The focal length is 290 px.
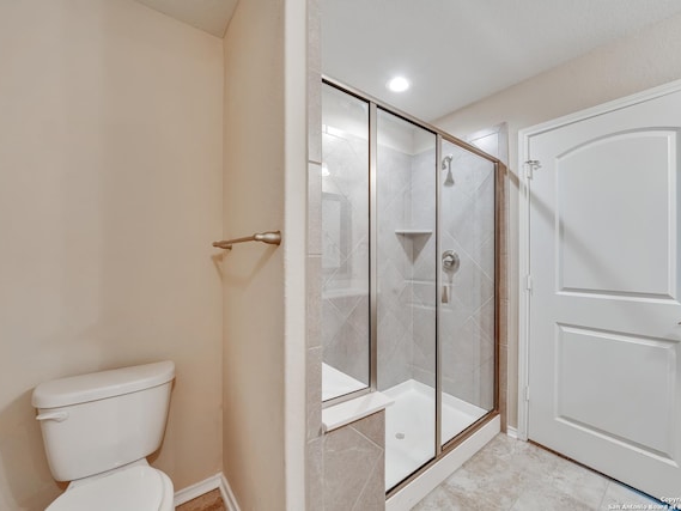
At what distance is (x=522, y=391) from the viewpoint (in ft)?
6.34

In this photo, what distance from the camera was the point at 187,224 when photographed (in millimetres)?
1391

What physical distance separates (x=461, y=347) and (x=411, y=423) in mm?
624

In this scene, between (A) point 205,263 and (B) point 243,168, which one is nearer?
(B) point 243,168

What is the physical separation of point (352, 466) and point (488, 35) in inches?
84.3

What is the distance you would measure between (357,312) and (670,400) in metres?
1.55

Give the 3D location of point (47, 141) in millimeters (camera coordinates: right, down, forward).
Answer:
(-1159, -448, 1073)

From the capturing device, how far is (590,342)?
1685 millimetres

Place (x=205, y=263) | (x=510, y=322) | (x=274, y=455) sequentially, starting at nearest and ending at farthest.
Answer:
(x=274, y=455), (x=205, y=263), (x=510, y=322)

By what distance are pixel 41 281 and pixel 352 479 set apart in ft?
4.60

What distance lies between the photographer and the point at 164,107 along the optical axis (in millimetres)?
1327

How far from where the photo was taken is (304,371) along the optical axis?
88 cm

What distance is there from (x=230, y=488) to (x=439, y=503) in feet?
3.34

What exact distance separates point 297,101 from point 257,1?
547 mm

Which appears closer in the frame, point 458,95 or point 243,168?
point 243,168

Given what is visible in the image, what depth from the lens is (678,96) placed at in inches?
56.6

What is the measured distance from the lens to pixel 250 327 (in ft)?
3.65

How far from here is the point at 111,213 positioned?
121 cm

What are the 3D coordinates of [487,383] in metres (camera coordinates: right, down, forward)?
(1.03, 0.90, 2.06)

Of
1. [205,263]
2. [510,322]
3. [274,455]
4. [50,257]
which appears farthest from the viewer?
[510,322]

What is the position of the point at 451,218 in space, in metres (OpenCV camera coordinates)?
(0.77, -0.26, 2.05)

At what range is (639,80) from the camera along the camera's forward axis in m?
1.56

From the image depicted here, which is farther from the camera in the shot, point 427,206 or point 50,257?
point 427,206
